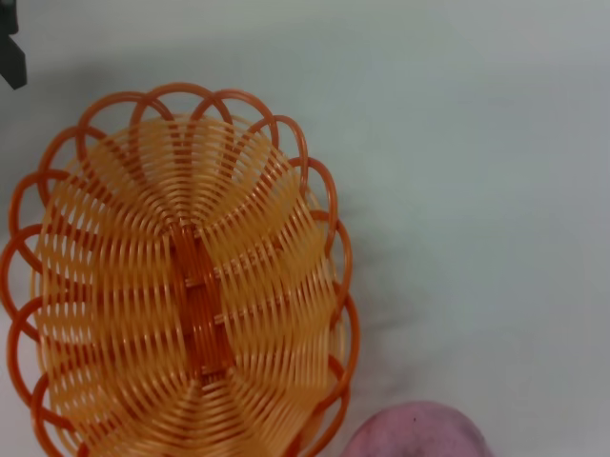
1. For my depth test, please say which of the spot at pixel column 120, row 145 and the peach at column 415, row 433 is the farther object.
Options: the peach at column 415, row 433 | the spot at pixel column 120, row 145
the spot at pixel column 120, row 145
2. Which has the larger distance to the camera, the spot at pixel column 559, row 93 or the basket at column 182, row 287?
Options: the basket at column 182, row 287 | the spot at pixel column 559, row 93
the spot at pixel column 559, row 93
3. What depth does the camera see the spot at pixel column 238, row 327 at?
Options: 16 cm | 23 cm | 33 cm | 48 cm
23 cm
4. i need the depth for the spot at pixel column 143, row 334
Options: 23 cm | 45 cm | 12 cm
23 cm
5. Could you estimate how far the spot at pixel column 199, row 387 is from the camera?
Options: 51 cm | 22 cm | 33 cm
22 cm
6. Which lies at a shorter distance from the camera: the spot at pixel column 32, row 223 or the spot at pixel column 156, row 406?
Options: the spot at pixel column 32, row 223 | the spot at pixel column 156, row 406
the spot at pixel column 156, row 406
